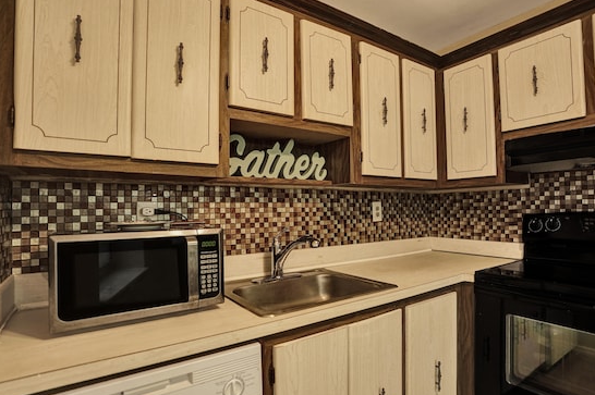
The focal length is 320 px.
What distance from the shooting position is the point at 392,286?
1349 mm

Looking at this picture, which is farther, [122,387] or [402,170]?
[402,170]

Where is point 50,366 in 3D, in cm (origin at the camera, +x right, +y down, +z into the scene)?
(-54, 37, 72)

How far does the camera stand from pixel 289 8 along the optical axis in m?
1.46

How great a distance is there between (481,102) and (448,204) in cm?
78

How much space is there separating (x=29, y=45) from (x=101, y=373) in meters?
0.93

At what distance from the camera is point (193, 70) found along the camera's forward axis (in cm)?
122

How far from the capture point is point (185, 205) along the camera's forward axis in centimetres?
145

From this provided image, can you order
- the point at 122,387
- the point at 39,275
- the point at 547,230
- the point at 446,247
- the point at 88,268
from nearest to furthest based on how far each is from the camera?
the point at 122,387
the point at 88,268
the point at 39,275
the point at 547,230
the point at 446,247

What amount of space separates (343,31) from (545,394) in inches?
73.2

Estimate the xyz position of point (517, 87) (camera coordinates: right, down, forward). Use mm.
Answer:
(1167, -582, 1680)

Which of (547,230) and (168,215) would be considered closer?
(168,215)

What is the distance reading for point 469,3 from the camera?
1.81m

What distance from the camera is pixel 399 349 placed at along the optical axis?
132 cm

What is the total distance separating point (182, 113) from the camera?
119 centimetres

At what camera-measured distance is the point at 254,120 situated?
1.36 metres

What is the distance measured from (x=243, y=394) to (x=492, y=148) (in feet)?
5.63

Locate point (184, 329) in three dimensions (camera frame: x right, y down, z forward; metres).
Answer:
(-0.32, 0.38, 0.93)

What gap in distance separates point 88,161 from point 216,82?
20.6 inches

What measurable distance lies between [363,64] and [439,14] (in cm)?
70

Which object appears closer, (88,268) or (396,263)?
(88,268)

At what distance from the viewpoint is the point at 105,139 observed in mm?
1059

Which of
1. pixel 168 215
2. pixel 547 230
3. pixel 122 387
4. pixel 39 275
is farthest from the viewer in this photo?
pixel 547 230
